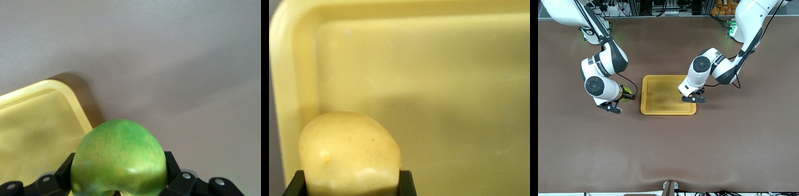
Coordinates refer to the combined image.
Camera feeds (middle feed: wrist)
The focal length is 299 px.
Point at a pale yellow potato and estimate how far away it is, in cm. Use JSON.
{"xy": [349, 180], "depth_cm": 13.8}
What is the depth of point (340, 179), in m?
0.14
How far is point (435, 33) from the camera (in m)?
0.21
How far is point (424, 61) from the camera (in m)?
0.22
